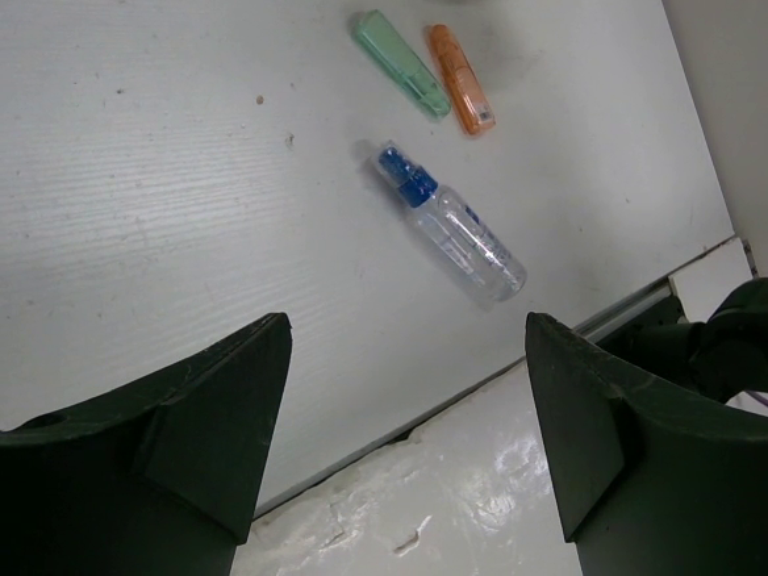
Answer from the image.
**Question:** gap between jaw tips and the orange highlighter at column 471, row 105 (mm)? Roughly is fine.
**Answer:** Approx. 268 mm.

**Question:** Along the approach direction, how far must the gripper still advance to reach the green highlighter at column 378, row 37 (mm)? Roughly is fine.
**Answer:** Approx. 249 mm.

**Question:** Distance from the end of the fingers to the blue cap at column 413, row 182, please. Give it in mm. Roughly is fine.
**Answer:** Approx. 185 mm.

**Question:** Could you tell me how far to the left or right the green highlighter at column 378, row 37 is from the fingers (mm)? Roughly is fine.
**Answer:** Left by 24 mm.

